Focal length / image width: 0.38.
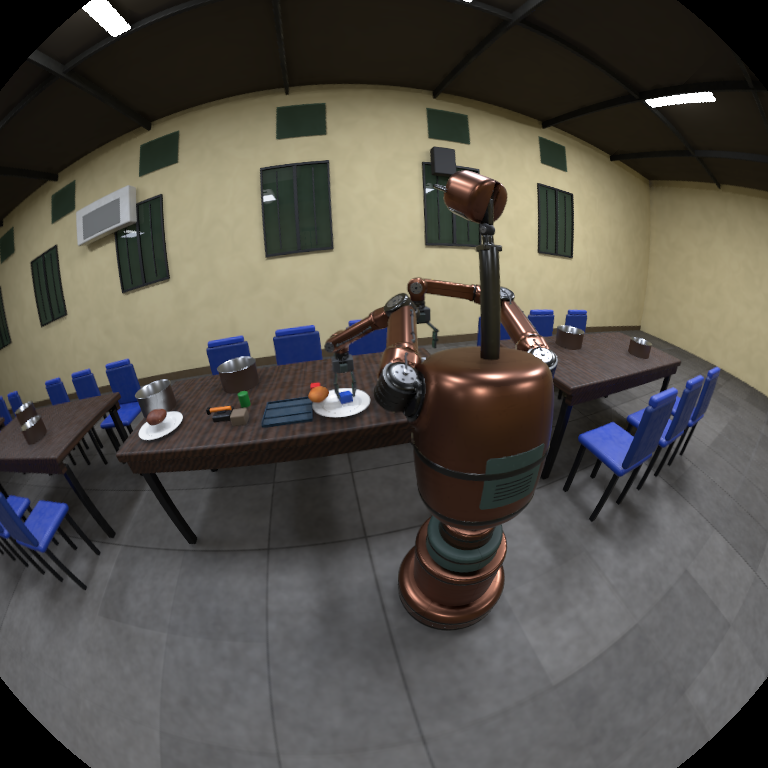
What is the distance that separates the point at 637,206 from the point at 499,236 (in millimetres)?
4803

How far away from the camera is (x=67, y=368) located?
3.15m

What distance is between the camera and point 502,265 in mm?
4338

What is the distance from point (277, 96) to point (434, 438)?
4.86 m

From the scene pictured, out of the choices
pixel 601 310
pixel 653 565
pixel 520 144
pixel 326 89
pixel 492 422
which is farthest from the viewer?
pixel 601 310

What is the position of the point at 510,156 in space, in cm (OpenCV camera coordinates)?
(212.1, -381.5, 350.7)

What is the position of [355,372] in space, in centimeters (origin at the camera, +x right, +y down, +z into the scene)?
(-17.1, -6.9, 174.5)

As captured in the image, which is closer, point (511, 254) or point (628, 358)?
point (628, 358)

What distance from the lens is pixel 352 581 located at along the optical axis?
1.29 meters

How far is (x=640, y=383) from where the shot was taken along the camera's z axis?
5.503 ft

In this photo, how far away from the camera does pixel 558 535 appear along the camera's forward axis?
4.585 ft

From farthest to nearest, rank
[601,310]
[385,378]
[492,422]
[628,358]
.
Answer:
[601,310] → [628,358] → [385,378] → [492,422]

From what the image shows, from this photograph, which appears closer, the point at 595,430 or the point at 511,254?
the point at 595,430

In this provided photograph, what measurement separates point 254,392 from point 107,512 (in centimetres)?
184.6

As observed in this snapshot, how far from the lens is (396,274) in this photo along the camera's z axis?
13.351 feet

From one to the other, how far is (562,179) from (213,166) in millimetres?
5891

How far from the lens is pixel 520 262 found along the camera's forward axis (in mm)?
4376

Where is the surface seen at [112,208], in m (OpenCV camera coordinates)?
(-3.918, -2.533, 2.315)

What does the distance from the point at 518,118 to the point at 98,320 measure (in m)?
7.95

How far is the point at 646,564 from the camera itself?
3.287 feet

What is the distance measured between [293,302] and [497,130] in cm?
443.9

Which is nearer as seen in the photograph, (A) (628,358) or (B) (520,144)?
(A) (628,358)

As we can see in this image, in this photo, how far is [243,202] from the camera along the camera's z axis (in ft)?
10.26
